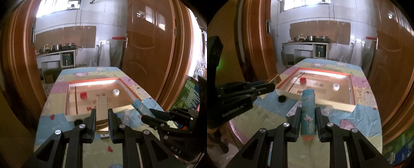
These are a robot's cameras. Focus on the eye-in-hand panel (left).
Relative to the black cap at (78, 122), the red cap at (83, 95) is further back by ten centimetres.
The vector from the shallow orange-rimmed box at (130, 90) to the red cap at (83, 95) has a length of twenty-two centimetres.
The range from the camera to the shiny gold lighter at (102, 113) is eleven centimetres.
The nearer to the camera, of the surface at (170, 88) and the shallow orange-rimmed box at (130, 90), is the shallow orange-rimmed box at (130, 90).
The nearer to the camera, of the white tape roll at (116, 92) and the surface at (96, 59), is the white tape roll at (116, 92).
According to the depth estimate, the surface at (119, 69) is seventy-three centimetres from the camera.
